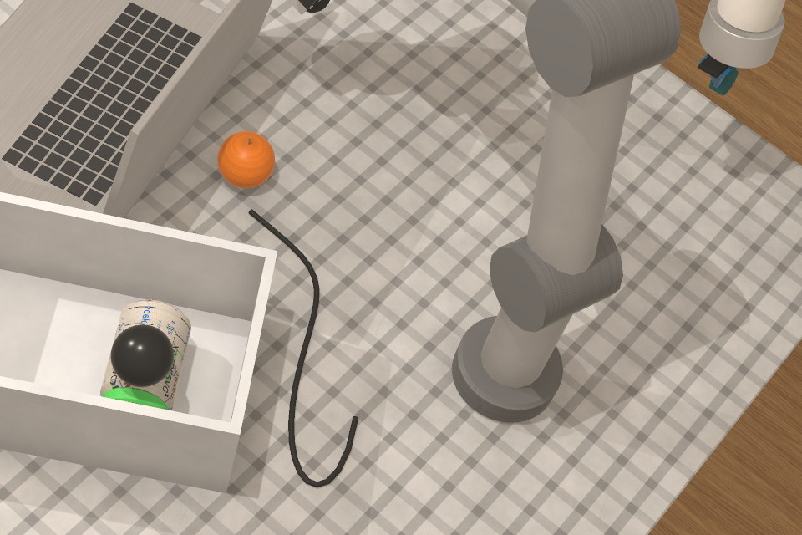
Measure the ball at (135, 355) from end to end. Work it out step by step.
Physical span ≈ 5.5 cm
Opposite edges: (110, 355), (173, 355)
Span in the image = 173 - 110 = 63 px
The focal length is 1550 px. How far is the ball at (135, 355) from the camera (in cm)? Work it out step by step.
Depth = focal length * physical span / span in the image = 1550 * 5.5 / 63 = 135.3 cm
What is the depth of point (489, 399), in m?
1.535
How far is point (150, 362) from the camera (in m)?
1.384
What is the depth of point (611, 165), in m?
1.314
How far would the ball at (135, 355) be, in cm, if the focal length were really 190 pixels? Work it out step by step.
Depth = focal length * physical span / span in the image = 190 * 5.5 / 63 = 16.6 cm
